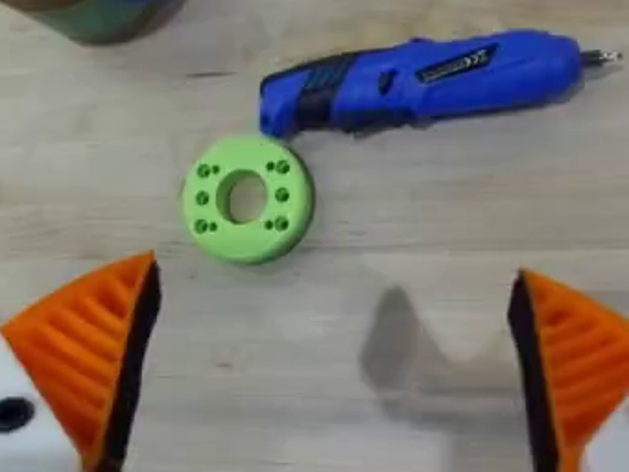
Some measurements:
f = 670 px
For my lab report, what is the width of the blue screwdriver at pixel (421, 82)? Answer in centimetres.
The true width of the blue screwdriver at pixel (421, 82) is 4.7 cm.
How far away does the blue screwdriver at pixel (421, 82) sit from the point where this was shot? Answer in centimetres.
The blue screwdriver at pixel (421, 82) is at a depth of 41.5 cm.
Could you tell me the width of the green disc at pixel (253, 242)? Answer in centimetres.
A gripper closing on the green disc at pixel (253, 242) needs an opening of about 9.2 cm.
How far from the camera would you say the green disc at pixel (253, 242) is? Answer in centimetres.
From where the picture was taken, the green disc at pixel (253, 242) is about 44.8 cm away.
